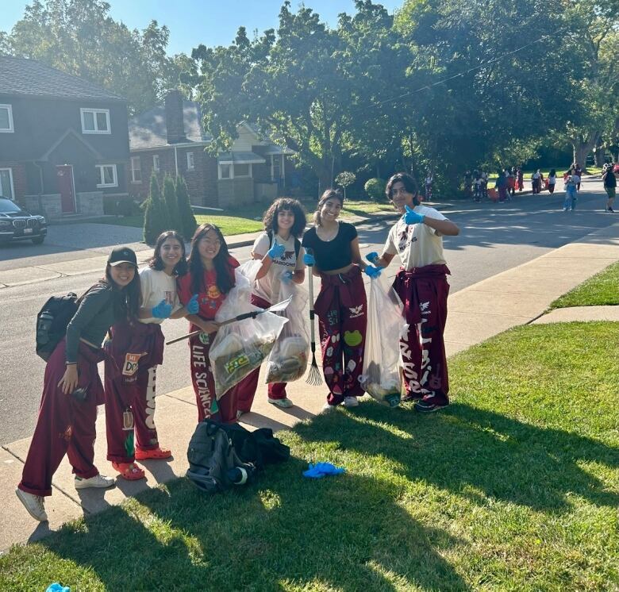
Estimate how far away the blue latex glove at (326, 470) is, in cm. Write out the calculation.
Opposite edges: (302, 475), (343, 468)
Real span ≈ 27.3 cm
Apparent span = √((343 − 302)² + (475 − 468)²) = 42 px
Focal length ≈ 660 px
Depth = focal length × real span / apparent span = 660 × 27.3 / 42 = 429.0 cm
